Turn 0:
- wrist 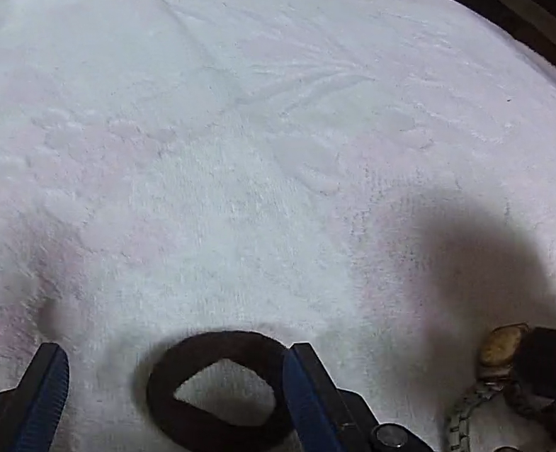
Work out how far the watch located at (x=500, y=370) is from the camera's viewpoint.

15.1 cm

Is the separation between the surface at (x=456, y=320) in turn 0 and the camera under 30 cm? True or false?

true

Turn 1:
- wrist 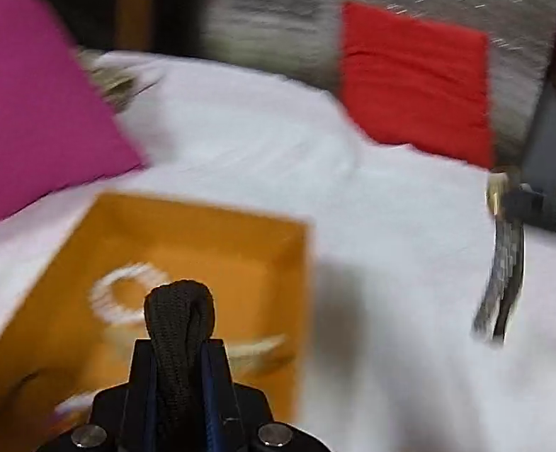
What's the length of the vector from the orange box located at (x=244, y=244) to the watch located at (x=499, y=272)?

24.3 cm

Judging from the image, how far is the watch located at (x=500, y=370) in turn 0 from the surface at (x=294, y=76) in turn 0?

19.9 cm

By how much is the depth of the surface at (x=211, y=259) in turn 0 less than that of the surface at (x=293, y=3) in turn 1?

87.5 cm

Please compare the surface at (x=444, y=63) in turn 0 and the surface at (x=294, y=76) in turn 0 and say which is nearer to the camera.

the surface at (x=294, y=76) in turn 0

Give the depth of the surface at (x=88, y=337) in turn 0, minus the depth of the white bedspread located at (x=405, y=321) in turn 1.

-27.5 cm

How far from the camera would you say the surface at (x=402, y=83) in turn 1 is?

95.1 cm

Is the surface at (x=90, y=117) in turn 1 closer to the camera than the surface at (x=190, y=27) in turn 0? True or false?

false

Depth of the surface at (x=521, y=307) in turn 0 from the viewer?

18.7 cm

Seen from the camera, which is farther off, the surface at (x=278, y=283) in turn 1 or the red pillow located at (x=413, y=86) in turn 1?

the red pillow located at (x=413, y=86) in turn 1

